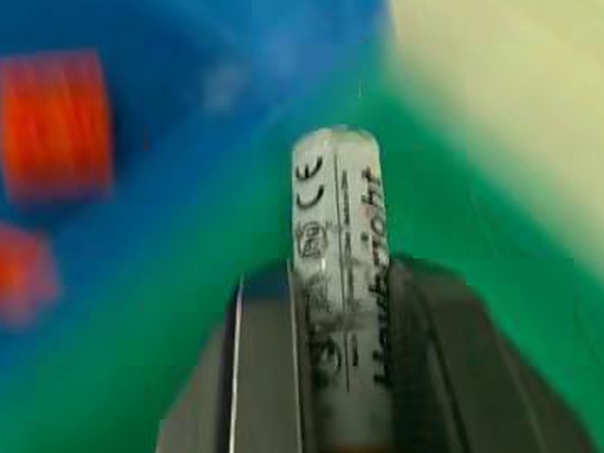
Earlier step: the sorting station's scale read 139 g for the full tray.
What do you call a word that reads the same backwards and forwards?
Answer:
A palindrome
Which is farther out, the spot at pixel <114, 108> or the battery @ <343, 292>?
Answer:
The spot at pixel <114, 108>.
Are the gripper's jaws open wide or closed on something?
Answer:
The jaws look closed around a pale cylinder with printed text.
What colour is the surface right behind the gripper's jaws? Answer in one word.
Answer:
Green
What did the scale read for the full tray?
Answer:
139 g
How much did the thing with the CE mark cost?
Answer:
Can't tell from a photo.
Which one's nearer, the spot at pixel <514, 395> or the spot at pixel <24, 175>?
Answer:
The spot at pixel <514, 395>.
